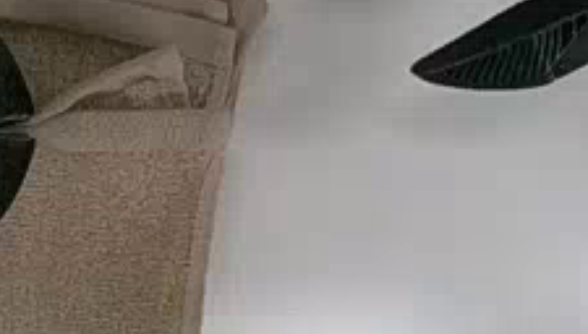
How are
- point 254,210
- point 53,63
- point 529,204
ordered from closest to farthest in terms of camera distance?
point 53,63 → point 254,210 → point 529,204

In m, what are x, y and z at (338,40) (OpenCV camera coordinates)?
(0.024, -0.071, 0.317)

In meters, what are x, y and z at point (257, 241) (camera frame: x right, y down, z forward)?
(-0.022, 0.043, 0.332)

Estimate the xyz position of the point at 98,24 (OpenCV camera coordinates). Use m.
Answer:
(-0.086, -0.062, 0.237)

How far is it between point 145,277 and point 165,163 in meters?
0.058

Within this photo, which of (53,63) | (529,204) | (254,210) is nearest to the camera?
(53,63)

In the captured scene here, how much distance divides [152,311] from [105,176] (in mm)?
73

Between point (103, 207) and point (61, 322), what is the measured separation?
0.188ft

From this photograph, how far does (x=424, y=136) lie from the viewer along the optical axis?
1.185ft

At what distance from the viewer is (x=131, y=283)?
0.880 feet

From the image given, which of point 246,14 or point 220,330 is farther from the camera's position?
point 220,330

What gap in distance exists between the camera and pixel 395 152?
1.166 feet

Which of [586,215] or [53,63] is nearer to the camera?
[53,63]

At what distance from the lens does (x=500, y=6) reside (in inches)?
14.07

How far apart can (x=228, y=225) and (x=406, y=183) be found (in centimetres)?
11.7

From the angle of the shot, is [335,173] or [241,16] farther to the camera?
[335,173]

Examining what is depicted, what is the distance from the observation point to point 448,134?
36.8 cm

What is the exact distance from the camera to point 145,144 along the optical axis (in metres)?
0.250

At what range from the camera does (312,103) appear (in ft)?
1.053

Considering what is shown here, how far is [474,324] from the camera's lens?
42.4cm

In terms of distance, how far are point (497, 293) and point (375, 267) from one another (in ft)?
0.353

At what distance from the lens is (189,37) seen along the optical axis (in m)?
0.253

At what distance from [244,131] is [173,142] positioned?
0.195ft
